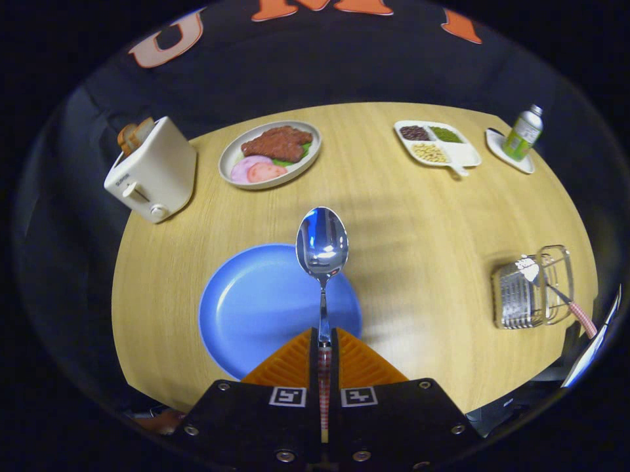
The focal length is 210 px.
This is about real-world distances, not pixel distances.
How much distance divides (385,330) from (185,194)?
16.76 inches

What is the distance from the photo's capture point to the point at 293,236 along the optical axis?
30.1cm

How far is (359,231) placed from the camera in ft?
0.94

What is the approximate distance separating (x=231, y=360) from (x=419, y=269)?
276 mm

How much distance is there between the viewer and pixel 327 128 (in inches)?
16.53

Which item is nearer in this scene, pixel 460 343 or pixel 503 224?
pixel 460 343

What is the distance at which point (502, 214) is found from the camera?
254 mm

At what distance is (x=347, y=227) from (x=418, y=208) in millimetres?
111

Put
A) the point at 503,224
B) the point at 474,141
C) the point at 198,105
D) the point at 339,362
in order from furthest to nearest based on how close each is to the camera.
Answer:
the point at 198,105, the point at 474,141, the point at 503,224, the point at 339,362

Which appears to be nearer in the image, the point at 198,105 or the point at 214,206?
the point at 214,206

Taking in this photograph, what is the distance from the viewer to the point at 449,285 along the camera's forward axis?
22.7cm

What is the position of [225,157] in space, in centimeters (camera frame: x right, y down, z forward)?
(-18.8, -19.0, 39.4)

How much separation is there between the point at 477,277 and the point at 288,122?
0.48 meters

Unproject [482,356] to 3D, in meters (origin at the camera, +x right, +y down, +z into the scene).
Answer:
(0.215, 0.177, 0.167)

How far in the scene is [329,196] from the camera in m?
0.32

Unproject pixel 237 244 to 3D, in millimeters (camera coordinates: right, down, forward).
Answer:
(-119, 15, 313)

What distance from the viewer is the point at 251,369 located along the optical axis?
21.2cm

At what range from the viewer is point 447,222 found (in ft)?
0.88

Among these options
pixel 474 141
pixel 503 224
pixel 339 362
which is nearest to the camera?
pixel 339 362

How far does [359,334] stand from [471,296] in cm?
15.8

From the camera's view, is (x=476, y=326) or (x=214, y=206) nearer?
(x=476, y=326)

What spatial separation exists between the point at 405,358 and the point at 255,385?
206 mm

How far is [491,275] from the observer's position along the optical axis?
0.22 m
